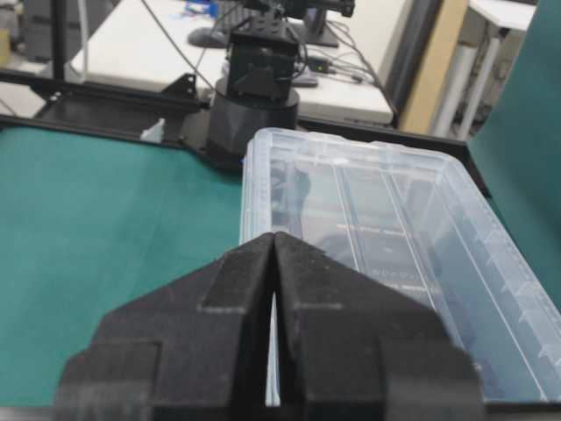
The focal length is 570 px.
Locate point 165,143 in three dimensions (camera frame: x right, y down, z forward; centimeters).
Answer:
(-15.5, -10.4, 78.9)

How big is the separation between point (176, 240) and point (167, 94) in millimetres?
375

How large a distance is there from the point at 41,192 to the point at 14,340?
0.230 metres

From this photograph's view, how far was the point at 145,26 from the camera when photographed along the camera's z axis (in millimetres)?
1339

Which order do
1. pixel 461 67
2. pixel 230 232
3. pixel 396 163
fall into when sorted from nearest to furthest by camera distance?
pixel 396 163 < pixel 230 232 < pixel 461 67

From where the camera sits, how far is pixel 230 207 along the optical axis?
68.7cm

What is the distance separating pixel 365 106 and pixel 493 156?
0.452 m

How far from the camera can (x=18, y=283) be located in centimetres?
52.6

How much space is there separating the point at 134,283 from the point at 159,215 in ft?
0.403

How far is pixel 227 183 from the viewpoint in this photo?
73.3 cm

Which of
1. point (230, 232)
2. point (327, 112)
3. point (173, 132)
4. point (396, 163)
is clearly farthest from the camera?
point (327, 112)

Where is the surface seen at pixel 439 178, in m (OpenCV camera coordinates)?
(0.147, -0.036, 0.516)

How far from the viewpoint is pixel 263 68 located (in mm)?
637

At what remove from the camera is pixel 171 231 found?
0.626m

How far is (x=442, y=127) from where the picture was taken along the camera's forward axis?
2690 millimetres

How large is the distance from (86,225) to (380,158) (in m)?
0.321

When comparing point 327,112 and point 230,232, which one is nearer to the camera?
point 230,232

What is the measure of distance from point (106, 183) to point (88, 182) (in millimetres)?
20

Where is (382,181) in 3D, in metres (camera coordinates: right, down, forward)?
(0.096, -0.033, 0.517)

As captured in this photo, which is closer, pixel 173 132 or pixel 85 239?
pixel 85 239

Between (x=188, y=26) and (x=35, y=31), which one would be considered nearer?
(x=188, y=26)

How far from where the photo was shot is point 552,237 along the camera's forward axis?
623mm

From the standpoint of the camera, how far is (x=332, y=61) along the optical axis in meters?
1.369
